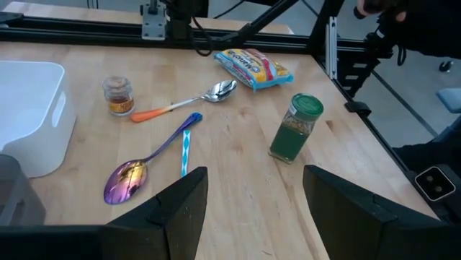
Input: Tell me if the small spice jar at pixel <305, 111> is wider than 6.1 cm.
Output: No
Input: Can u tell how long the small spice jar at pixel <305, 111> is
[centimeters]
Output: 10.8 cm
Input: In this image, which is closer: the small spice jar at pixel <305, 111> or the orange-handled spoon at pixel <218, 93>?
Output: The small spice jar
